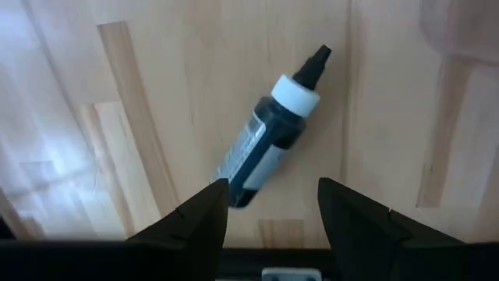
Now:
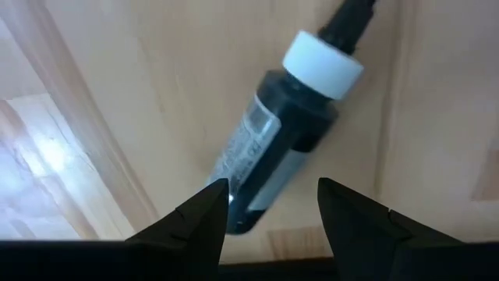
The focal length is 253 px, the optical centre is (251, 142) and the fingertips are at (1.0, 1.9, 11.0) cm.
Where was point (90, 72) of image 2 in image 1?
[151, 91]
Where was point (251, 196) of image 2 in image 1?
[245, 176]
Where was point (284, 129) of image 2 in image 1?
[267, 132]
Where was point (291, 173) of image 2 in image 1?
[275, 162]
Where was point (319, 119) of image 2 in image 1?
[292, 128]
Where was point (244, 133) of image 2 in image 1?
[244, 134]
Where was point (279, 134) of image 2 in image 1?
[265, 135]
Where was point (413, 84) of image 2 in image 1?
[363, 112]
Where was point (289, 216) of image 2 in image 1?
[276, 208]
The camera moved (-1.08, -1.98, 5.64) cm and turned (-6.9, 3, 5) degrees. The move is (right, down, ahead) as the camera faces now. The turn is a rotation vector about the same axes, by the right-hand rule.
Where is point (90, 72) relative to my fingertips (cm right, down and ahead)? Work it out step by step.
Match in image 1: (151, 91)
Lens distortion: small
Corrected for the turn = (151, 91) rotated by (6.9, -3, -5) degrees = (126, 67)
Parallax in x = 126 - 90 = 36 px
Pixels from centre = 126 - 251 = -125 px
Depth = (focal length * move right - pixels from centre * move ahead) / parallax = (253 * (-1.08) - (-125) * 5.64) / 36 = (-273.24 - (-705)) / 36 = 431.76 / 36 = 12.0 cm
Right of the camera = (x - centre x) * depth / focal length = (90 - 251) * 12.0 / 253 = -7.6 cm
Down from the camera = (y - centre y) * depth / focal length = (72 - 142) * 12.0 / 253 = -3.3 cm
From the fingertips = (right, down, depth) - fingertips = (-7.6, -3.3, 12.0) - (1.0, 1.9, 11.0) = (-8.6, -5.2, 1.0) cm
Would the fingertips close on that exact spot? no
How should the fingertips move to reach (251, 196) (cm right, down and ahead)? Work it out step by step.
Match in image 1: (245, 176)
Lens distortion: small
Corrected for the turn = (245, 176) rotated by (6.9, -3, -5) degrees = (233, 146)
Parallax in y = 146 - 196 = -50 px
Pixels from centre = 146 - 142 = 4 px
Depth = (focal length * move down - pixels from centre * move ahead) / parallax = (253 * (-1.98) - 4 * 5.64) / (-50) = (-500.94 - 22.56) / (-50) = -523.5 / (-50) = 10.5 cm
Right of the camera = (x - centre x) * depth / focal length = (251 - 251) * 10.5 / 253 = 0.0 cm
Down from the camera = (y - centre y) * depth / focal length = (196 - 142) * 10.5 / 253 = 2.2 cm
From the fingertips = (right, down, depth) - fingertips = (0.0, 2.2, 10.5) - (1.0, 1.9, 11.0) = (-1.0, 0.3, -0.5) cm
Would the fingertips close on that exact spot? yes
